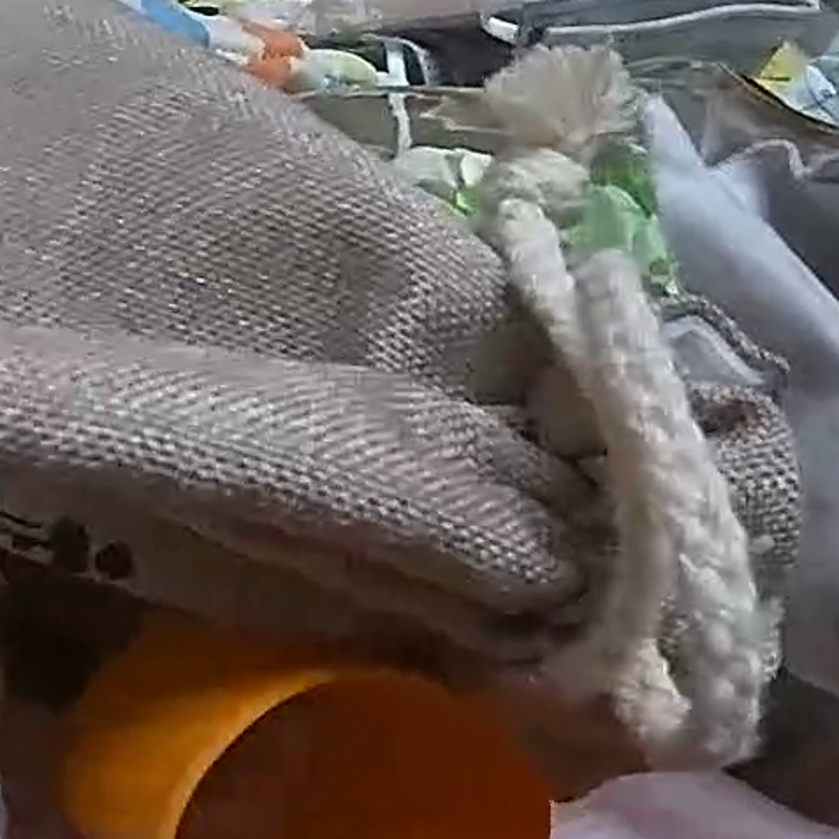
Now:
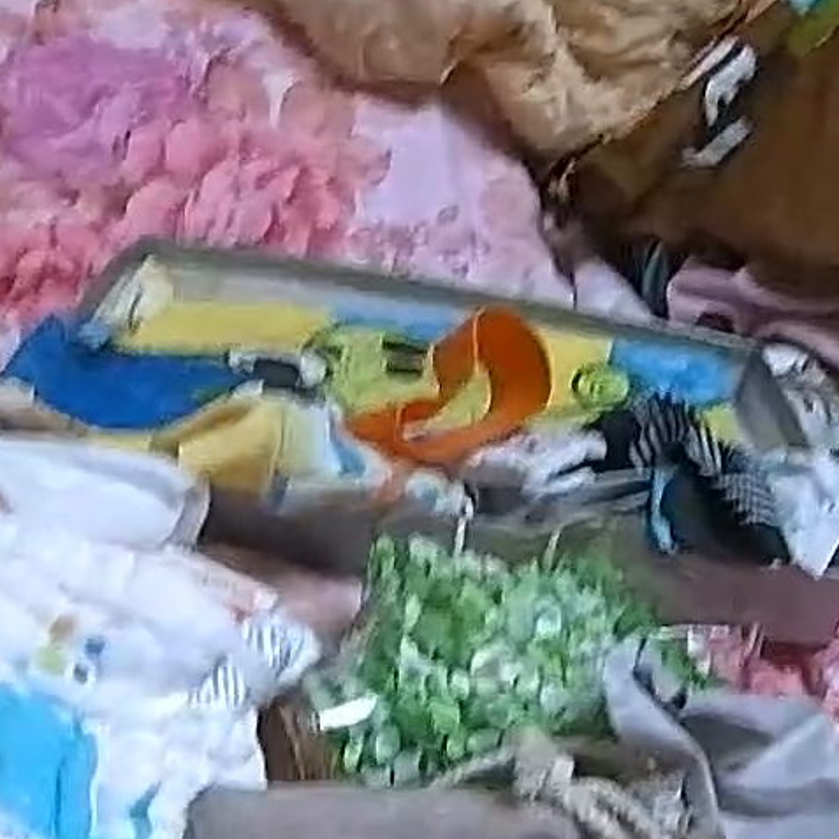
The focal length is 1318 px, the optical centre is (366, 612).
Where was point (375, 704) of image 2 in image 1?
hidden
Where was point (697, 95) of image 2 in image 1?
out of view
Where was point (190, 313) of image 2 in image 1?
out of view
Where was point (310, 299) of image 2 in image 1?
out of view
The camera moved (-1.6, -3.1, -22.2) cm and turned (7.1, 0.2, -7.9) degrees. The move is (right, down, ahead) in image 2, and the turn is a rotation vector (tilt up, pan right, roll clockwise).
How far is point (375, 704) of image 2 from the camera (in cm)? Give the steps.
Match in image 1: hidden, so can't triangulate
Estimated depth ≈ 40.9 cm
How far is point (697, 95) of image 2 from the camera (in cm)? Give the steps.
Match in image 1: out of view, so can't triangulate
Estimated depth ≈ 77.5 cm
